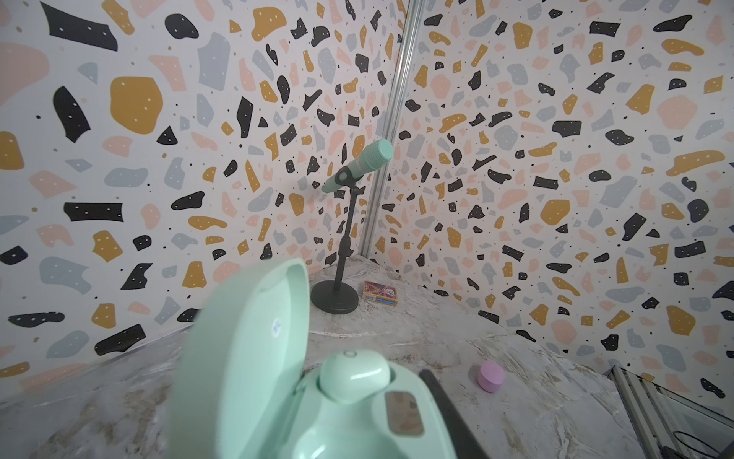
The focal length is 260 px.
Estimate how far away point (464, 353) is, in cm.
54.7
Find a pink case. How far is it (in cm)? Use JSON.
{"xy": [490, 378], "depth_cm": 46.3}
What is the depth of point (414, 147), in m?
0.798
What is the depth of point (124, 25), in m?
0.287
